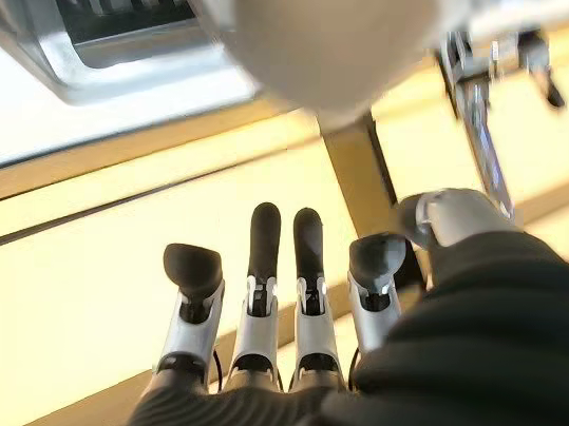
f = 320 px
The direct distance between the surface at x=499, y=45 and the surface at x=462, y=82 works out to 4.2 cm.
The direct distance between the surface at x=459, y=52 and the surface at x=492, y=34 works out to 3.1 cm.
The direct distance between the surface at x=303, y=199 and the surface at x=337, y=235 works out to 7.3 cm.
